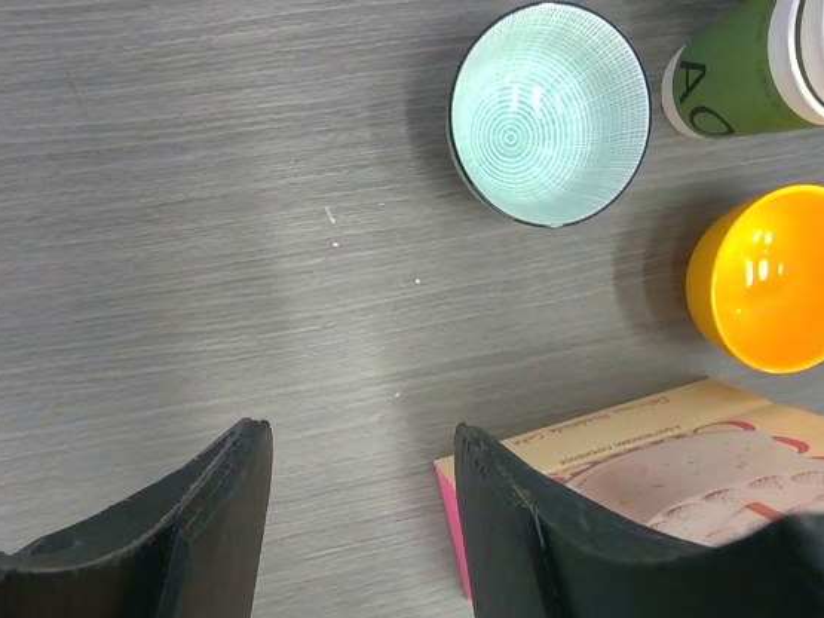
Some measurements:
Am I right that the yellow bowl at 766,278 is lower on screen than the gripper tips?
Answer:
no
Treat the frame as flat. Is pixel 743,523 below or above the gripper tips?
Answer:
below
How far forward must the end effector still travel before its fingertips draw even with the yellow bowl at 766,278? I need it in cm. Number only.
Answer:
20.2
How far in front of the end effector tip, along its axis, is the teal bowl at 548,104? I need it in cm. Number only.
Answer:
25.3
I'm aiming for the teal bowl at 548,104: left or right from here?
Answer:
right
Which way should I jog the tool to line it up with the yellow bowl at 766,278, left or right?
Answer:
right
